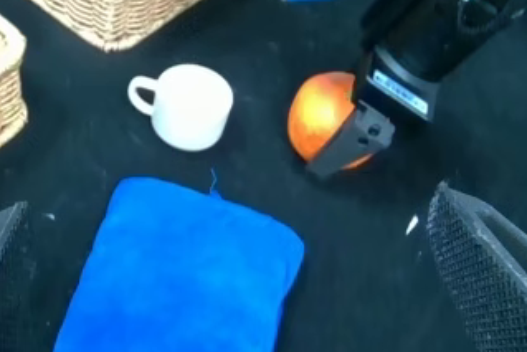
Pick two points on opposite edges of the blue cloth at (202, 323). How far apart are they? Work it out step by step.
Real size: about 11.5 cm
Edges: (78, 287), (274, 344)
Size in the image = sqrt((274 - 78)^2 + (344 - 287)^2) = 204 px
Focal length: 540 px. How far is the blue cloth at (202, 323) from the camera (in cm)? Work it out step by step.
Depth = focal length * real size / size in the image = 540 * 11.5 / 204 = 30.4 cm
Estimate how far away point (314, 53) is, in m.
0.49
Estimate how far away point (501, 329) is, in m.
0.09
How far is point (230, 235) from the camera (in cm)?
32.6
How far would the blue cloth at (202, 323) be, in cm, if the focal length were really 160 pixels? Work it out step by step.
Depth = focal length * real size / size in the image = 160 * 11.5 / 204 = 9.0 cm
